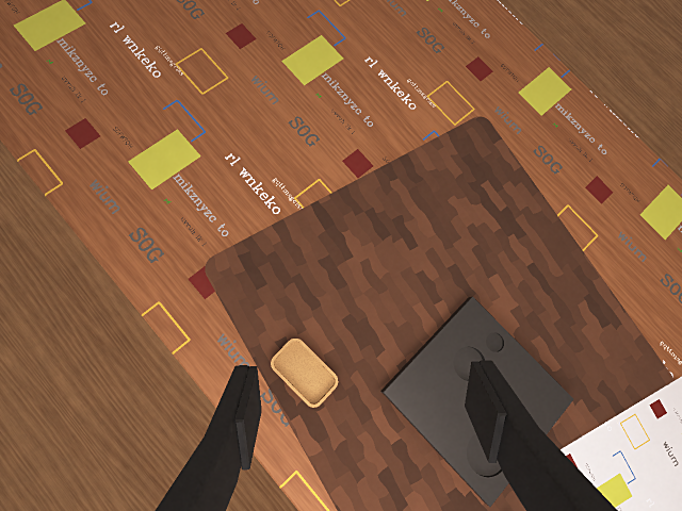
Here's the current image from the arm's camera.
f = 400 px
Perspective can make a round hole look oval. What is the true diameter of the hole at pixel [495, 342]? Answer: 22mm
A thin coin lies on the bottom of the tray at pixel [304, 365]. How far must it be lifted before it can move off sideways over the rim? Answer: 8mm
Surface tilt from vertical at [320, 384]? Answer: 90°
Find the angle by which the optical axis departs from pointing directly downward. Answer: 15°
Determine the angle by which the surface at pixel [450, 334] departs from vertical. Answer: 90°
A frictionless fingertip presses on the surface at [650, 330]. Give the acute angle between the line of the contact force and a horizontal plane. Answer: 90°
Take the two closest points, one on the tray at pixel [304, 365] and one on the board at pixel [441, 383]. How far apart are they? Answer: 51mm
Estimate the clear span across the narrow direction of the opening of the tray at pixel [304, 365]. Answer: 37mm
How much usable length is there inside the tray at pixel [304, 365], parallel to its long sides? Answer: 67mm
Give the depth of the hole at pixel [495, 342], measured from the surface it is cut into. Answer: 3mm
